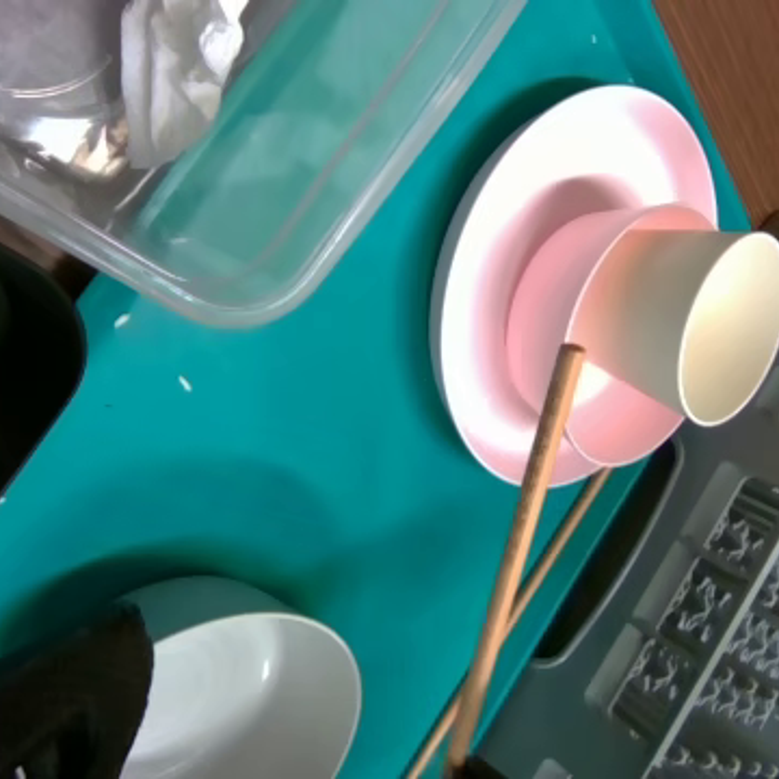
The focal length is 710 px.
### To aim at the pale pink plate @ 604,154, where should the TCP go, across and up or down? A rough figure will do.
right: 51 millimetres / up: 29 millimetres

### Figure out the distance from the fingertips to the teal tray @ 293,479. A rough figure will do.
194 millimetres

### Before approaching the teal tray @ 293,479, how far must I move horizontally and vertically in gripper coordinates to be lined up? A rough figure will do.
left: 76 millimetres / down: 80 millimetres

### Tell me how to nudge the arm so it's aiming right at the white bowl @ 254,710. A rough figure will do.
left: 95 millimetres / down: 172 millimetres

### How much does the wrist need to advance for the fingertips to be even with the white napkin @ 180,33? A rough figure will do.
115 millimetres

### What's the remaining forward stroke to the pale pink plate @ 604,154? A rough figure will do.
251 millimetres

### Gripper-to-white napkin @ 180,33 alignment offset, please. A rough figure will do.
left: 73 millimetres / up: 75 millimetres

